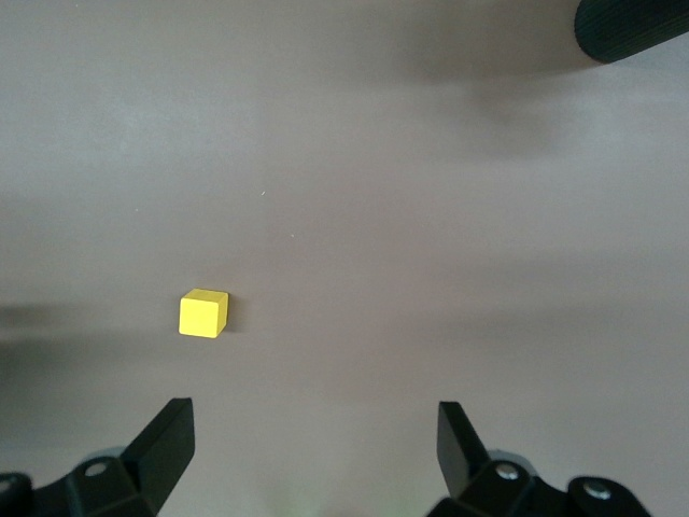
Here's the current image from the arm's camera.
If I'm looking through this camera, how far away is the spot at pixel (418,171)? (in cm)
55.1 cm
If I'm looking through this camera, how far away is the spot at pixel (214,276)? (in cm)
57.7 cm
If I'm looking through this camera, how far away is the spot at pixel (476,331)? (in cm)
59.4 cm
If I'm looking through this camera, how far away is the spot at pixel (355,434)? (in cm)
62.5 cm
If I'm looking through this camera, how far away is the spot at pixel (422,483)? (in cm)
64.2 cm
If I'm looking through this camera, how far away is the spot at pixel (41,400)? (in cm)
61.2 cm
